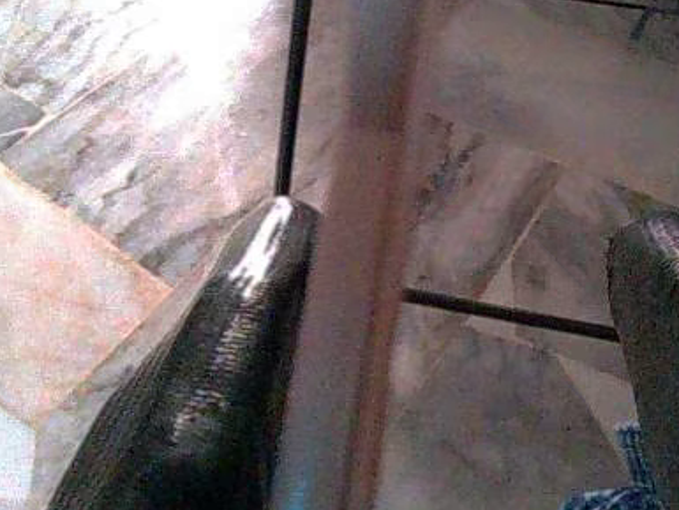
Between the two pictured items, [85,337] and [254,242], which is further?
[85,337]

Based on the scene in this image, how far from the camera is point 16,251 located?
806mm

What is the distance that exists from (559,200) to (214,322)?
86.4 centimetres

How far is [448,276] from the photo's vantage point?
820mm

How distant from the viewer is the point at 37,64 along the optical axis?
3.095 ft

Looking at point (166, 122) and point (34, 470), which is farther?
point (166, 122)

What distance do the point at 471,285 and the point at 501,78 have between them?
34.1cm

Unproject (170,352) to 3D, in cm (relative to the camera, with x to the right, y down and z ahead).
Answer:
(-1.5, 0.9, 6.8)

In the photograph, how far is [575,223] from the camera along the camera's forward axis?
865 mm

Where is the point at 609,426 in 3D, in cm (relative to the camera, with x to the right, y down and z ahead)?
(28.4, 18.0, 74.3)

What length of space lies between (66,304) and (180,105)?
292mm

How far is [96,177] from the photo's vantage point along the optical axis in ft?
2.82

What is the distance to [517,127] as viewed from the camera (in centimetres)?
93.9

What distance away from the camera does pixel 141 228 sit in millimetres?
826

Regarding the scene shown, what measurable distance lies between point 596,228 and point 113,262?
56.6cm

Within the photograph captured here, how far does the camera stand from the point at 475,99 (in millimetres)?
961

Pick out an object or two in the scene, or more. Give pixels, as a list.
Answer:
- hanger (365, 133)

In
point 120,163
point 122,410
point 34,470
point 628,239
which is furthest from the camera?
point 120,163
